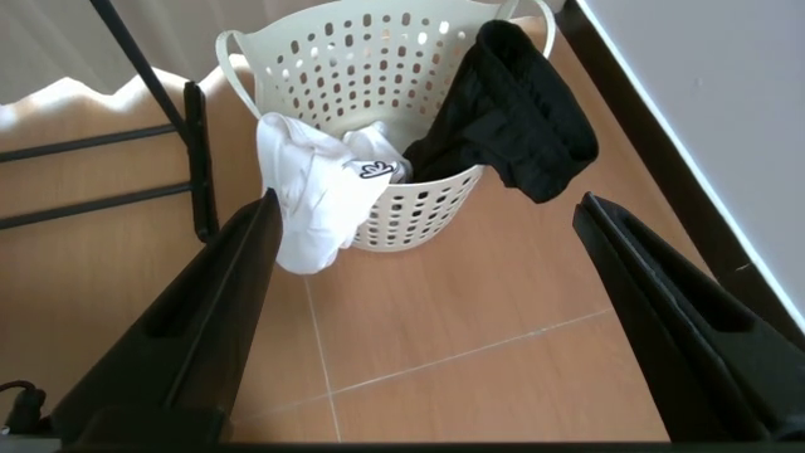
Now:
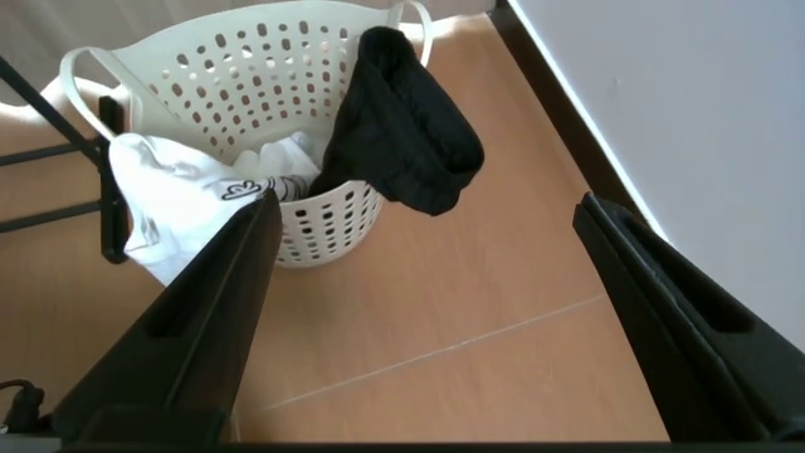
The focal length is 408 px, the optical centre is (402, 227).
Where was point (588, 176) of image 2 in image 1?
[658, 178]
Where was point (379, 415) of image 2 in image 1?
[466, 396]
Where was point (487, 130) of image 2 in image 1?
hidden
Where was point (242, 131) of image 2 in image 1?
[327, 118]
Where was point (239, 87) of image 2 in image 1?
[334, 75]
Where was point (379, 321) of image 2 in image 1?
[461, 306]
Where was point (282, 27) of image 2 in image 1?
[386, 18]
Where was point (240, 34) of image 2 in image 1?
[347, 23]
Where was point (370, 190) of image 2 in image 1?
[477, 178]
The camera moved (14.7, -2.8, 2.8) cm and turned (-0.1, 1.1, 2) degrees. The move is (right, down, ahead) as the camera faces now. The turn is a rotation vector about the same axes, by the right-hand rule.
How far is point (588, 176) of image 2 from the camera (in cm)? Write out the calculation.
Match in image 1: (658, 178)
Lens distortion: small
Without the rotation = (658, 178) rotated by (0.1, -1.1, -2) degrees = (645, 169)
Shift in x = 645 − 588 = 57 px
Pixels from centre = 645 − 402 = 243 px
Depth = (focal length × move right − pixels from centre × move ahead) ÷ shift = (408 × 14.7 − 243 × 2.8) ÷ 57 = (5997.6 − 680.4) ÷ 57 = 5317.2 ÷ 57 = 93.3 cm
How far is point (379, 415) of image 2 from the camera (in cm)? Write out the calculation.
Match in image 1: (466, 396)
Lens distortion: small
Without the rotation = (466, 396) rotated by (0.1, -1.1, -2) degrees = (464, 392)
Shift in x = 464 − 379 = 85 px
Pixels from centre = 464 − 402 = 62 px
Depth = (focal length × move right − pixels from centre × move ahead) ÷ shift = (408 × 14.7 − 62 × 2.8) ÷ 85 = (5997.6 − 173.6) ÷ 85 = 5824 ÷ 85 = 68.5 cm
